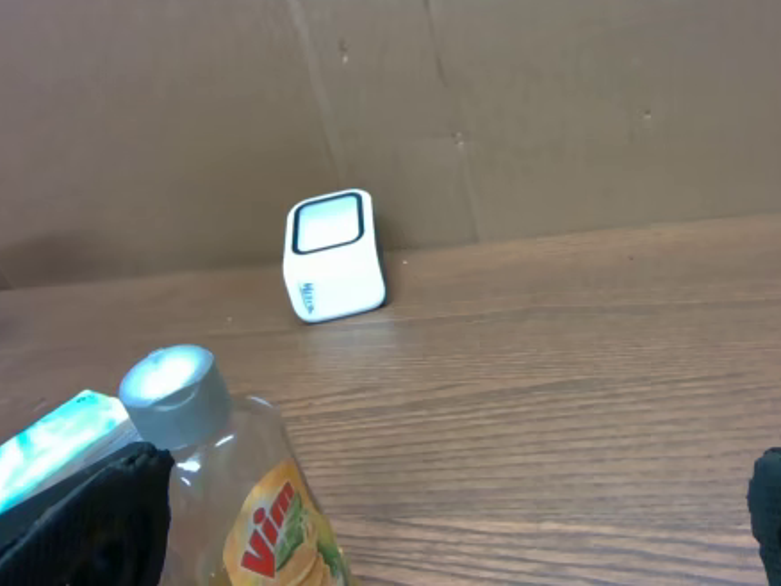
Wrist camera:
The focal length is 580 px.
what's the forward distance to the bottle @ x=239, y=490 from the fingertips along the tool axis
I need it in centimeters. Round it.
Estimated 8 cm.
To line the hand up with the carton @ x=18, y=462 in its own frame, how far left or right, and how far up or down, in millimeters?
Aligning the claw with the carton @ x=18, y=462 in the gripper's frame takes 203 mm to the left and 115 mm down.
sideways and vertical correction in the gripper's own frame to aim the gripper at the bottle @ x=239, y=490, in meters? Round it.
In the tool frame, pointing the fingers straight at the bottle @ x=239, y=490 calls for a shift of 0.08 m to the left and 0.09 m down.
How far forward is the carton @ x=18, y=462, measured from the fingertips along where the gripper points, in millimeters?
Approx. 121 mm.
